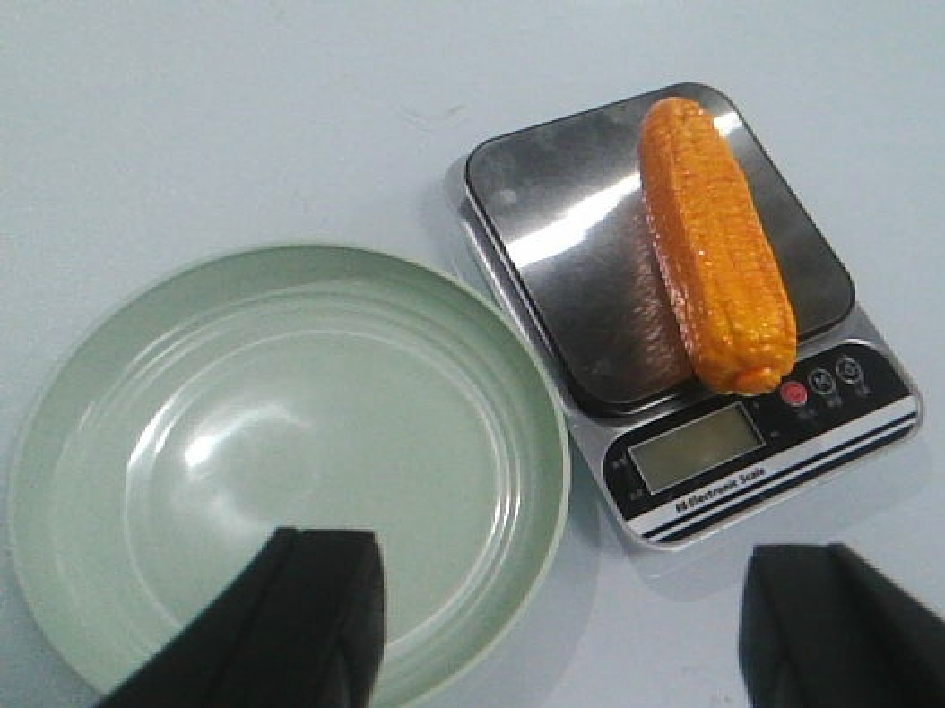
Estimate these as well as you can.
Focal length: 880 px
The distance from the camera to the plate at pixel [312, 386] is 36 cm.
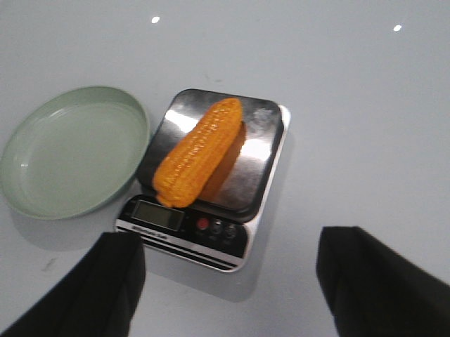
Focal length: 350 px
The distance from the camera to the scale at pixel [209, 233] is 34 cm.
